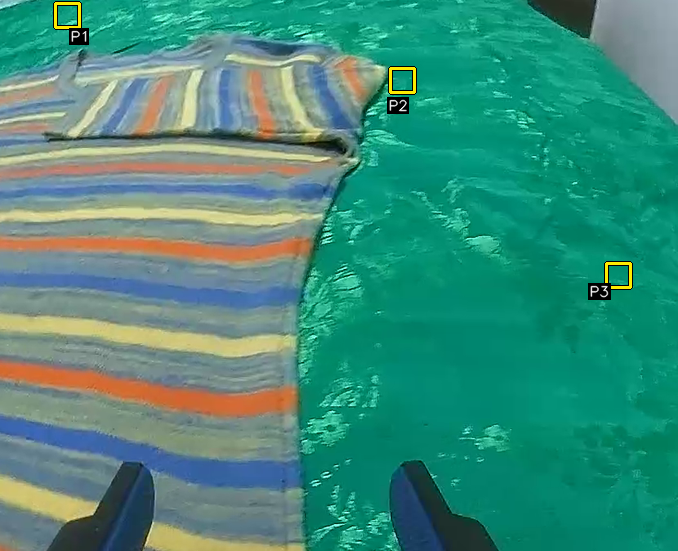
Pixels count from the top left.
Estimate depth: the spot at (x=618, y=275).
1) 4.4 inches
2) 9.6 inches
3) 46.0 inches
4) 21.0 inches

2)

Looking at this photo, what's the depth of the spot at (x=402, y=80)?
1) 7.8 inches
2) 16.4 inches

2)

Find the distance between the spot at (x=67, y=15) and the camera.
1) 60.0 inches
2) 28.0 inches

2)

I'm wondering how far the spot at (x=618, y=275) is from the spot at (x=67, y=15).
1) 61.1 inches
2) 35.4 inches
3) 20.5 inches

2)

